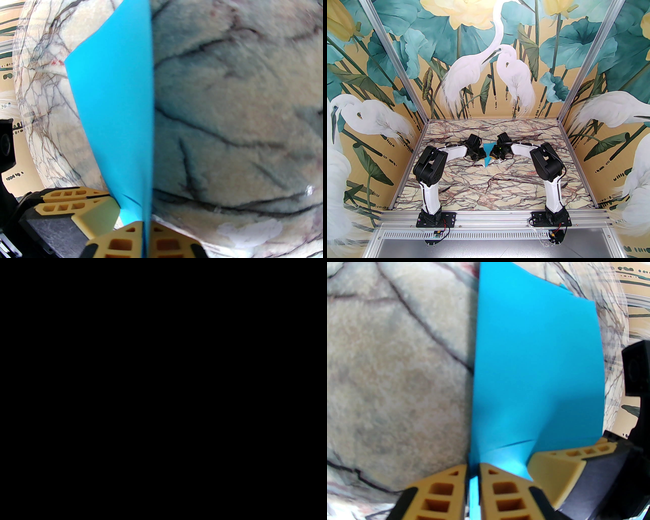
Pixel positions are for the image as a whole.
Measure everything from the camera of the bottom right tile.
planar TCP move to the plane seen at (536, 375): right: 4.2 centimeters, up: 4.6 centimeters
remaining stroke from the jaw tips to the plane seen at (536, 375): 2.2 centimeters
